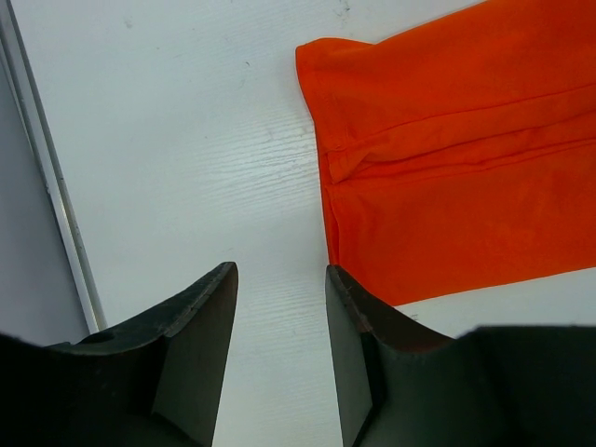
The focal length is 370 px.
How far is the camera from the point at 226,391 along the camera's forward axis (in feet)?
1.162

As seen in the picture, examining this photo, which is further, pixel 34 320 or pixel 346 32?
pixel 34 320

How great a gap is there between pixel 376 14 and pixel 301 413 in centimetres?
36.8

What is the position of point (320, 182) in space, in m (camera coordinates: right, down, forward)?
(0.023, -0.041, 0.316)

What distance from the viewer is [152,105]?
1.070ft

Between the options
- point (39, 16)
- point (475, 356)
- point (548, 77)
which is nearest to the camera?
point (475, 356)

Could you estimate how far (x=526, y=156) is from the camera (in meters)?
0.296

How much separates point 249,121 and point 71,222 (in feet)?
0.662

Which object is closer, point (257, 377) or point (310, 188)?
point (310, 188)

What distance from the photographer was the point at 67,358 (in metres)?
0.042

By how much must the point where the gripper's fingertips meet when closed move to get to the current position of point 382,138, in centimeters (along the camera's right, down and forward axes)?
(7.6, -9.0, 14.3)

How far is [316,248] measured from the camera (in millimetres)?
330

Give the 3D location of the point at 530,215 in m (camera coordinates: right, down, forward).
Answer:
(0.199, -0.012, 0.304)

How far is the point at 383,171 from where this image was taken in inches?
12.08

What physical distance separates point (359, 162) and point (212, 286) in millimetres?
209

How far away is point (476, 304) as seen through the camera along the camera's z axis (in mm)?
324

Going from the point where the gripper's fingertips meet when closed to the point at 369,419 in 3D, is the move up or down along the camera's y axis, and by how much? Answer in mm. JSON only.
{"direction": "down", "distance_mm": 22}

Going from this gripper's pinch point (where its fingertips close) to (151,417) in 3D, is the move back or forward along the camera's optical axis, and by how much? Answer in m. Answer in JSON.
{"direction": "back", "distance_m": 0.084}

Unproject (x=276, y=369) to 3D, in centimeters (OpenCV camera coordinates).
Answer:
(-1.8, 13.4, 34.7)

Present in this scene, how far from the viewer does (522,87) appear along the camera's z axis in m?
0.282

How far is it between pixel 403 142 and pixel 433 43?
0.264 feet

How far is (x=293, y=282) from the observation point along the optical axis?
0.335m

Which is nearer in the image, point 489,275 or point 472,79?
point 472,79

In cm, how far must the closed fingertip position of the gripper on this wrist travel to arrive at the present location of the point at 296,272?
18.6

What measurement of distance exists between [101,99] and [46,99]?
5.5cm

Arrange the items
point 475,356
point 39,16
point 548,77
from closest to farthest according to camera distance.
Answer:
point 475,356
point 548,77
point 39,16

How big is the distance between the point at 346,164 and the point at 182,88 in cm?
16.2
